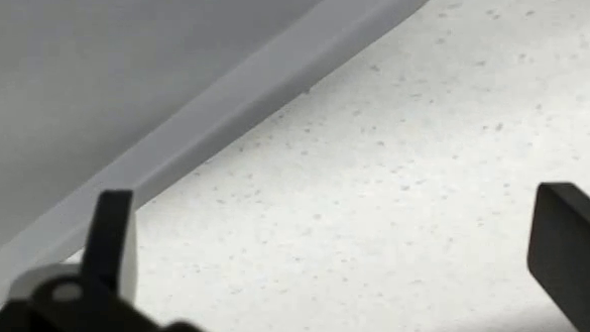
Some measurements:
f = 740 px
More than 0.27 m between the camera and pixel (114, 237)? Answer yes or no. no
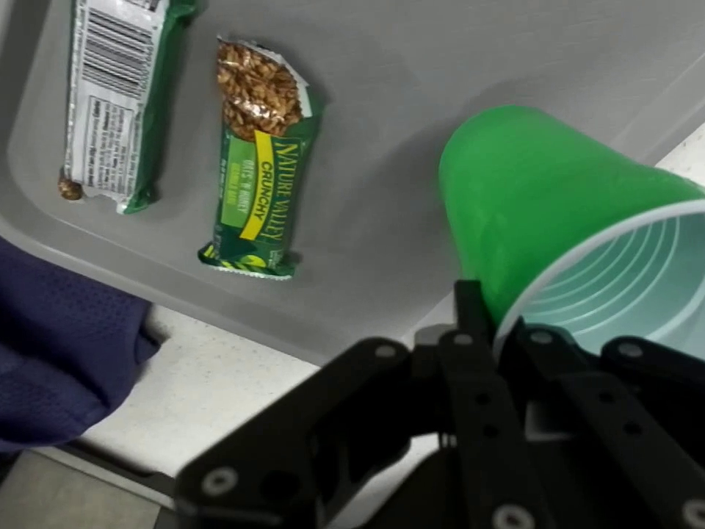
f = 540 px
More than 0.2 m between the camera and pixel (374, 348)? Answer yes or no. no
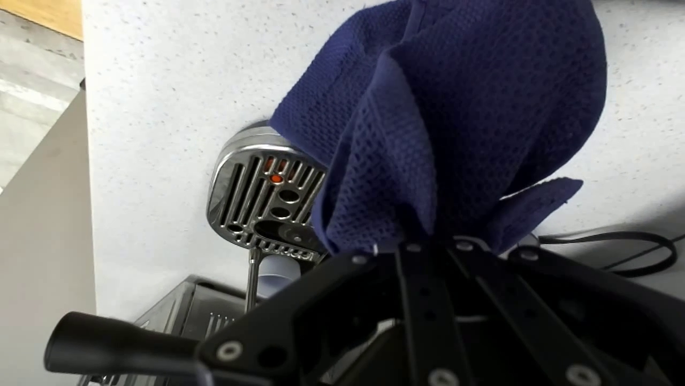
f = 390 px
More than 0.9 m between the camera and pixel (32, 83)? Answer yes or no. yes
